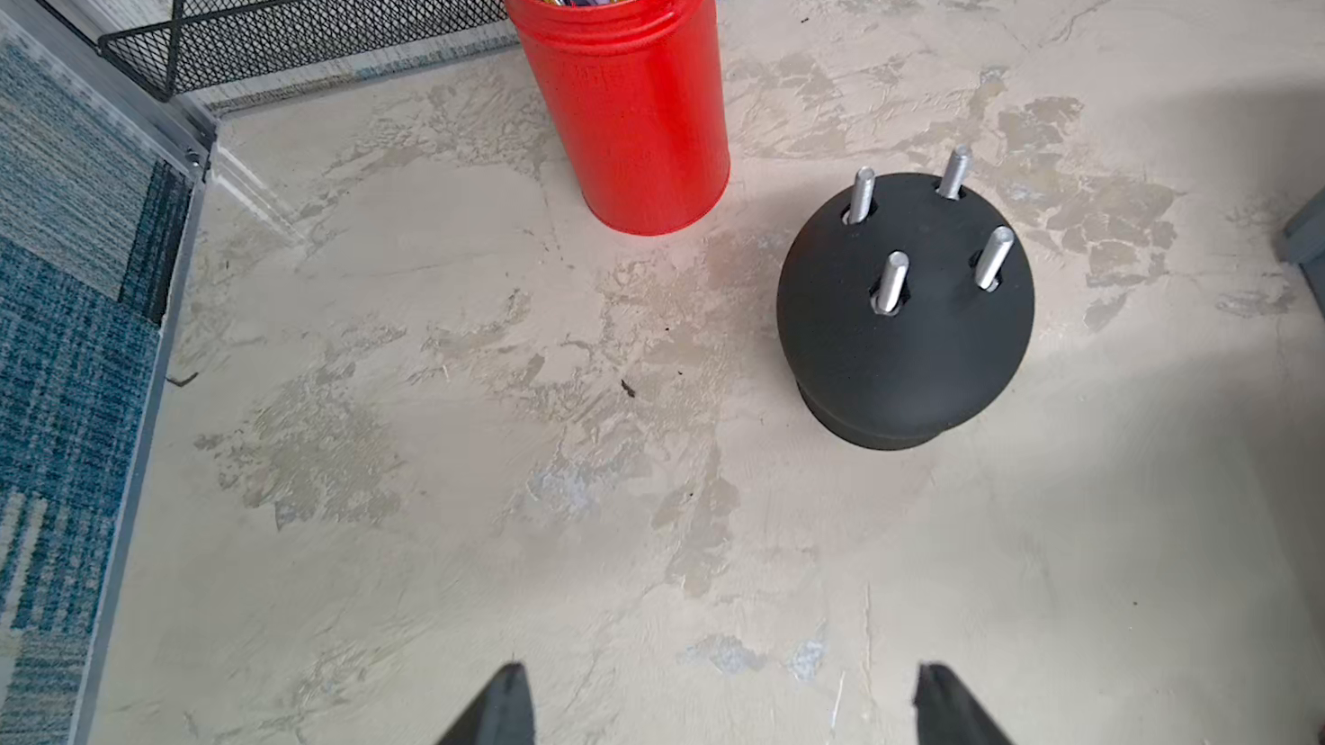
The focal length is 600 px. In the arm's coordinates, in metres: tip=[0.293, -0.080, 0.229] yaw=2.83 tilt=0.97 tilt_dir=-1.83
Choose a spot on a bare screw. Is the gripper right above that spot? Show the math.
Bare screw: at (890, 279)
Where the gripper would land: (769, 705)
Error right in the picture ≈ 0.054 m
Error up in the picture ≈ 0.130 m
Picture right, in the arm's axes = (cos(yaw), sin(yaw)) = (cos(2.83), sin(2.83)) = (-0.952, 0.307)
Picture up, in the arm's axes = (-sin(yaw), cos(yaw)) = (-0.307, -0.952)
Move = error right × picture right + error up × picture up = 0.054 × (-0.952, 0.307) + 0.130 × (-0.307, -0.952) = (-0.091, -0.107) m
Goal = tip + move = (0.293, -0.080) + (-0.091, -0.107) = (0.202, -0.187) m
Distance to move = √((-0.091)² + (-0.107)²) = 0.140 m
Lined up (within 0.02 m)? 0.140 ≥ 0.02, so no
